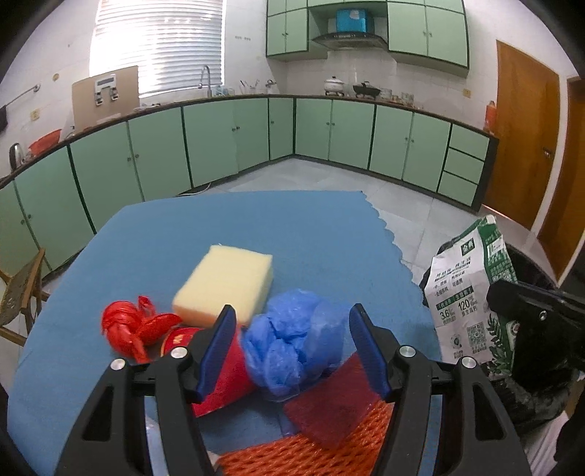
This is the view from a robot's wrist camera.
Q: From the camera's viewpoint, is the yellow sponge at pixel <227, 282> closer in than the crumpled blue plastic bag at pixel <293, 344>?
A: no
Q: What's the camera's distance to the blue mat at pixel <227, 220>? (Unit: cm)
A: 35.1 centimeters
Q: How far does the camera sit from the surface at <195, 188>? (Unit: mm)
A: 1648 millimeters
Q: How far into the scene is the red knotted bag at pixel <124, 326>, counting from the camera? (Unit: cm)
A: 14.7 centimeters
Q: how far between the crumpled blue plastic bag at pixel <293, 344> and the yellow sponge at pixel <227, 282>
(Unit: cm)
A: 9.4 centimeters
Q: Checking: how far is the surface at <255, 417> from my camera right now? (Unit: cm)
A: 13.1 centimeters
